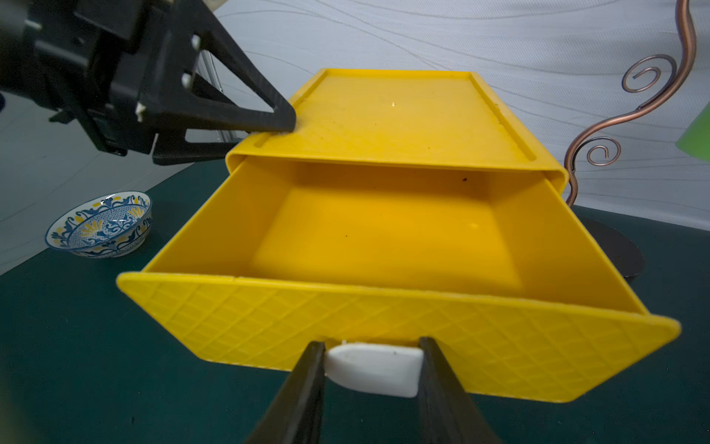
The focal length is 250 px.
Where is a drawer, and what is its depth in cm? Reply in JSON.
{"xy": [269, 319], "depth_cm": 8.7}
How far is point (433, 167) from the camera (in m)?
0.145
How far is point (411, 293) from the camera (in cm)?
7.4
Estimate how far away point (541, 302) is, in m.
0.072
